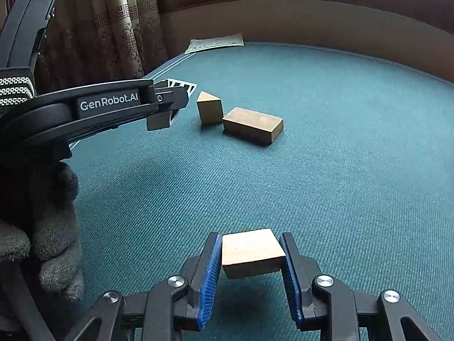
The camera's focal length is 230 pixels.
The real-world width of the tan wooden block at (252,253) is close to 29 millimetres.
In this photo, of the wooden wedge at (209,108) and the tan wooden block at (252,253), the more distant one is the wooden wedge.
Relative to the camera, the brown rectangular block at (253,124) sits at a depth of 221 millimetres.
